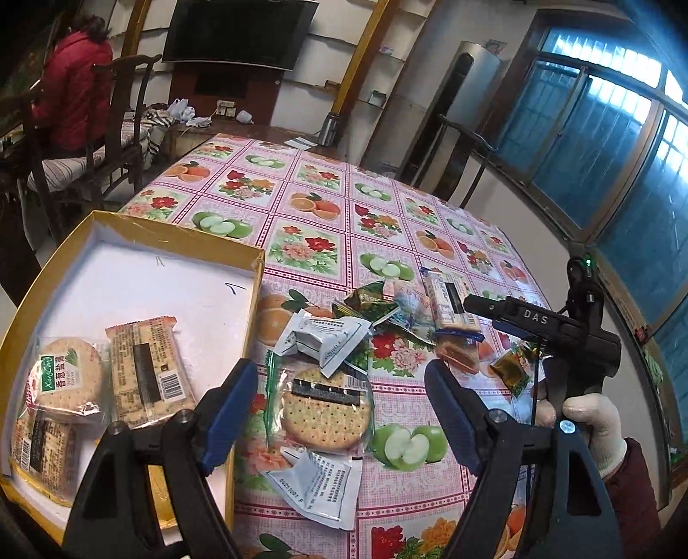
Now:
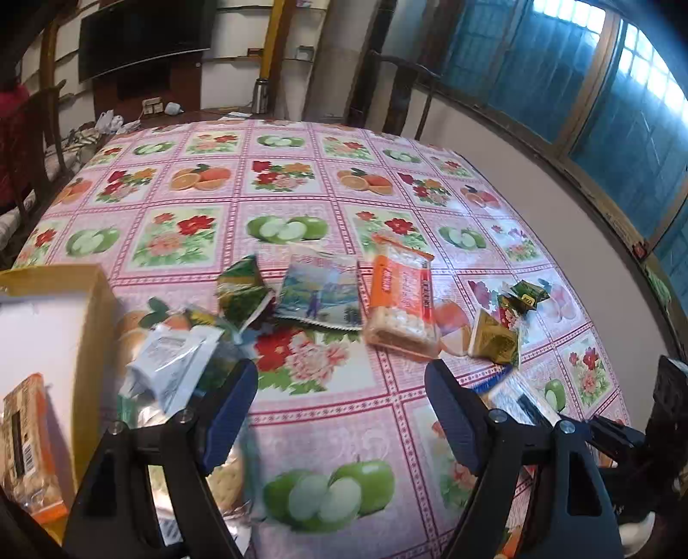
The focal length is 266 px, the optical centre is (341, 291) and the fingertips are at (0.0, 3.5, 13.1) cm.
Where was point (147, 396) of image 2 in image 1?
[299, 356]
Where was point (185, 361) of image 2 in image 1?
[348, 336]
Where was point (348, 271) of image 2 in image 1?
[429, 307]
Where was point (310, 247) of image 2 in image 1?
[407, 285]
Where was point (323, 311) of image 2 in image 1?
[415, 327]
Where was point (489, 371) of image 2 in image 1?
[502, 392]
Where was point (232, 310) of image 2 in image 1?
[368, 312]
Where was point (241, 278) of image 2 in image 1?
[374, 293]
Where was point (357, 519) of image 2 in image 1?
[424, 464]
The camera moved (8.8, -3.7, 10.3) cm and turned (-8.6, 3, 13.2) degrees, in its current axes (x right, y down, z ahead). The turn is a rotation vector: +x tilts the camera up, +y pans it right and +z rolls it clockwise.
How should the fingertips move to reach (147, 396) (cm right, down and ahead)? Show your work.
Same point in image 1: (299, 356)
Lens distortion: too large to triangulate
Depth ≈ 12.8 cm
Right of the camera ≈ -12.5 cm
Down from the camera ≈ 6.8 cm
From the fingertips = (right, down, depth) - fingertips = (-12.5, 6.8, 12.8) - (0.0, 3.5, 13.1) = (-12.5, 3.3, -0.3) cm
Is that point where the fingertips would close? no
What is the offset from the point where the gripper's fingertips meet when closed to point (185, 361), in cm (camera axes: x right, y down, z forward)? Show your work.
Same point in image 1: (348, 336)
Lens distortion: too large to triangulate
Depth ≈ 13.0 cm
Right of the camera ≈ -8.9 cm
Down from the camera ≈ 4.1 cm
From the fingertips = (right, down, depth) - fingertips = (-8.9, 4.1, 13.0) - (0.0, 3.5, 13.1) = (-8.9, 0.6, -0.1) cm
Is that point where the fingertips would close? no
